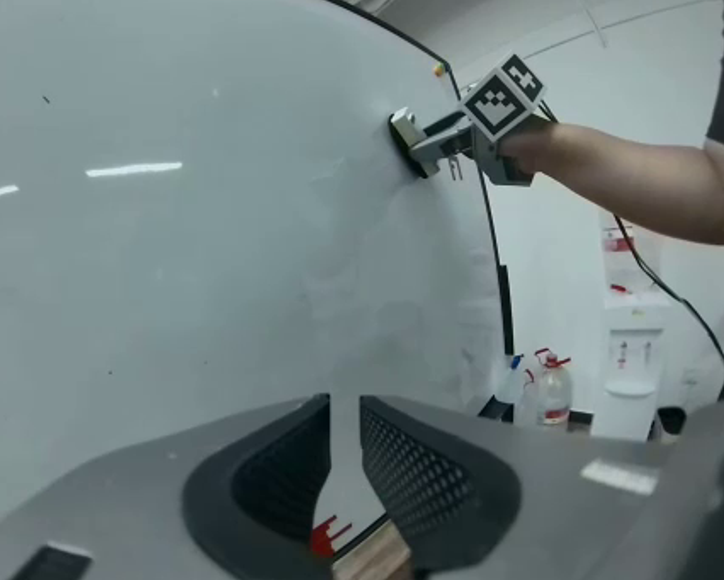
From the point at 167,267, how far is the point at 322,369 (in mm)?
192

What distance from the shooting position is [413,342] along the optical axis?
1.290ft

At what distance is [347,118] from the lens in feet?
1.035

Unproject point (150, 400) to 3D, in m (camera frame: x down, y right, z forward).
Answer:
(0.099, -0.178, 0.171)

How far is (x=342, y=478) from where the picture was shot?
0.304 metres

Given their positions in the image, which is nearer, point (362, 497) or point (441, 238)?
point (362, 497)

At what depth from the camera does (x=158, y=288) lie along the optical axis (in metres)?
0.179

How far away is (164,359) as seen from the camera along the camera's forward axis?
0.593 ft

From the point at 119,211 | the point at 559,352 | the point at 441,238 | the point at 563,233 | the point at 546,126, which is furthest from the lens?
the point at 559,352

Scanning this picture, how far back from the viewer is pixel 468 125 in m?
0.278

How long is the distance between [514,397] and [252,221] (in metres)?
0.695

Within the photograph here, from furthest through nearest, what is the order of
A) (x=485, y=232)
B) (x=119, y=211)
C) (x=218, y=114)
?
(x=485, y=232)
(x=218, y=114)
(x=119, y=211)

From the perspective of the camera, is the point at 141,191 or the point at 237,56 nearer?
the point at 141,191

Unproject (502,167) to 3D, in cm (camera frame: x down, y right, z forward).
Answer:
(-16.2, 19.4, 30.7)

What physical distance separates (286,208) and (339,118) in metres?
0.164

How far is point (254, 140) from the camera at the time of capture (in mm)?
231

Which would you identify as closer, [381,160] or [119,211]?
[119,211]

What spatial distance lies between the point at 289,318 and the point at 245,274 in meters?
0.065

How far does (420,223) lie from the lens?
0.413m

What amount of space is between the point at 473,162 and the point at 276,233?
56.2 centimetres

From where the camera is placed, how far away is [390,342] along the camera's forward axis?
35.8 centimetres

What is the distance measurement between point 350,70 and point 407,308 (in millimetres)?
385

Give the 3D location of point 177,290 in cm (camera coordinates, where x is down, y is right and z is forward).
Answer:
(0.2, -15.8, 18.9)
